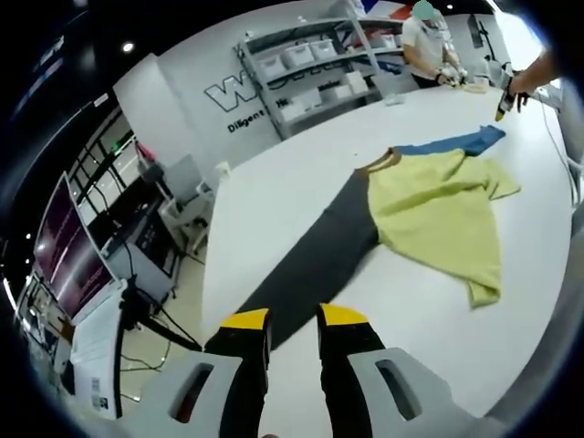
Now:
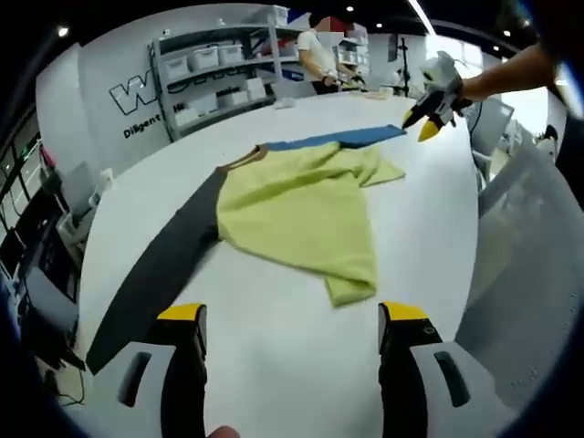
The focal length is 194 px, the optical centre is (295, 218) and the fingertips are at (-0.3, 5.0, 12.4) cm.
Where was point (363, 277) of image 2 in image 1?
[494, 285]
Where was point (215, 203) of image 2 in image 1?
[368, 207]
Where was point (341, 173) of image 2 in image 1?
[474, 186]
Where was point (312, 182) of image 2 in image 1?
[451, 193]
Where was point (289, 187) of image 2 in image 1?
[432, 196]
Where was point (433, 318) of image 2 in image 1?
out of view
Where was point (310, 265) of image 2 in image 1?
[457, 272]
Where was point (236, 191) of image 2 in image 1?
[385, 196]
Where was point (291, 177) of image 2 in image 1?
[435, 187]
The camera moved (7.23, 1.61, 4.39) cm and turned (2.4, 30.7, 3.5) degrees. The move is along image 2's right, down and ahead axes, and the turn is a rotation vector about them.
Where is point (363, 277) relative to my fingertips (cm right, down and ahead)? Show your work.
Match in image 1: (494, 285)
Lens distortion: too large to triangulate
Depth ≈ 17.7 cm
Right of the camera ≈ 6.7 cm
Down from the camera ≈ 5.8 cm
Offset = (right, down, depth) − fingertips = (6.7, 5.8, 17.7) − (-0.3, 5.0, 12.4) = (7.0, 0.8, 5.3) cm
Between the fingers? no
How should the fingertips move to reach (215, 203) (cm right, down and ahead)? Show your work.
Match in image 1: (368, 207)
Lens distortion: too large to triangulate
Depth ≈ 29.5 cm
Right of the camera ≈ -13.0 cm
Down from the camera ≈ -2.4 cm
Offset = (right, down, depth) − fingertips = (-13.0, -2.4, 29.5) − (-0.3, 5.0, 12.4) = (-12.7, -7.4, 17.1) cm
Between the fingers? no
